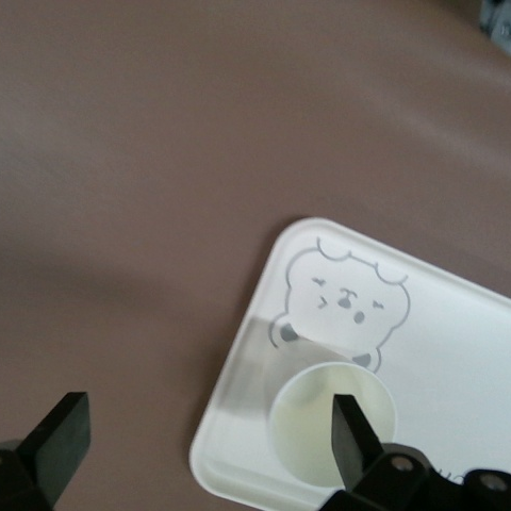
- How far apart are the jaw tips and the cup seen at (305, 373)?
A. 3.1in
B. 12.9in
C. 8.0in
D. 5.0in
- A. 3.1in
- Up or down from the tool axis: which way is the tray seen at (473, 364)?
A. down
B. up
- A. down
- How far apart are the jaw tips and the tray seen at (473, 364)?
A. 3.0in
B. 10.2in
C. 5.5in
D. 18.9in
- B. 10.2in
